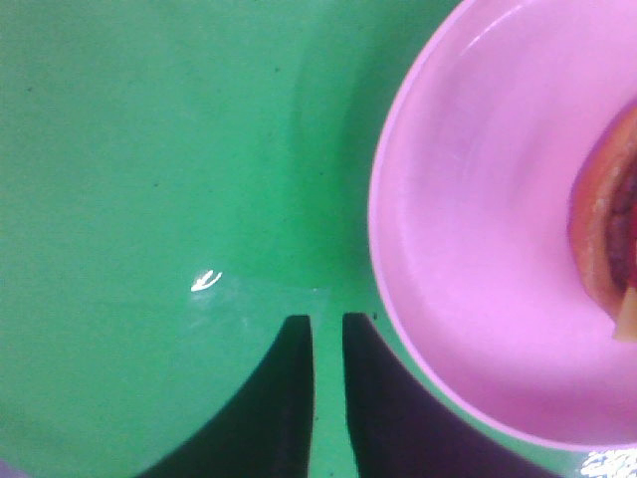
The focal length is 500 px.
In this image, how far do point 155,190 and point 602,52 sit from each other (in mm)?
194

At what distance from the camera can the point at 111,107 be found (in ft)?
0.635

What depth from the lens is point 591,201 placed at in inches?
8.75

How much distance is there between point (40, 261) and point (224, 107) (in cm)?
9.7

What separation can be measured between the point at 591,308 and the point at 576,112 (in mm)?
91

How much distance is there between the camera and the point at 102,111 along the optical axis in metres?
0.193

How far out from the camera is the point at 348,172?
0.209 m

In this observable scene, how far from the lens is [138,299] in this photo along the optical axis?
209 mm

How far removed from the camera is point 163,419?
0.220 m

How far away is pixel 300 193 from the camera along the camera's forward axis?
208mm

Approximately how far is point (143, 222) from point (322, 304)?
8.3 cm

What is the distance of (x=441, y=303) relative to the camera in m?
0.224

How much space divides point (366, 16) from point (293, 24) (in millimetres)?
29

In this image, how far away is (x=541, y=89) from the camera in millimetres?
211

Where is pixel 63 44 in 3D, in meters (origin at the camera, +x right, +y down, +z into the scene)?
(-0.095, -0.066, 0.188)

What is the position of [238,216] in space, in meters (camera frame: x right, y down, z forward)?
(-0.033, -0.002, 0.207)

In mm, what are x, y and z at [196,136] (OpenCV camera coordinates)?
(-49, -34, 199)

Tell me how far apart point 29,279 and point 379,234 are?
0.473 feet
